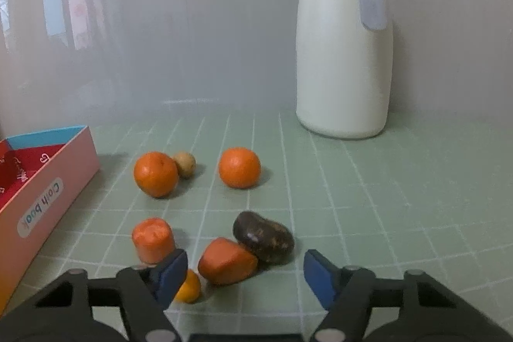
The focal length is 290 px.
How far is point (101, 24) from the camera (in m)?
0.390
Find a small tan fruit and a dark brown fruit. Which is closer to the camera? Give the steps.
Small tan fruit: at (186, 162), depth: about 27.8 cm
Dark brown fruit: at (267, 239), depth: about 17.2 cm
Compare the depths: 17.2 < 27.8
Closer: dark brown fruit
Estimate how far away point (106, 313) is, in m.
0.146
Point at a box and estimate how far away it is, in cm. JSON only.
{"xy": [41, 172], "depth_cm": 20.9}
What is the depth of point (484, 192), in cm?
23.3
